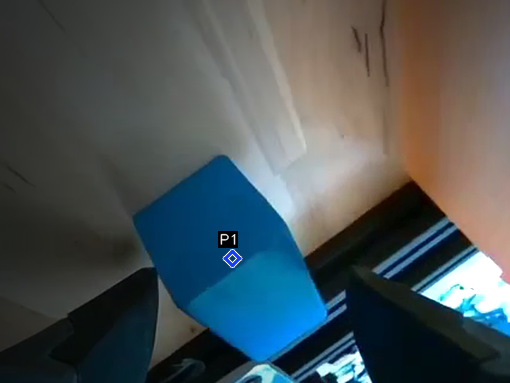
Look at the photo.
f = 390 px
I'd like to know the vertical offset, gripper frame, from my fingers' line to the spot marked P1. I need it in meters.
up: 0.018 metres
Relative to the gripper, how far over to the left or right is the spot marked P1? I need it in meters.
left: 0.006 metres
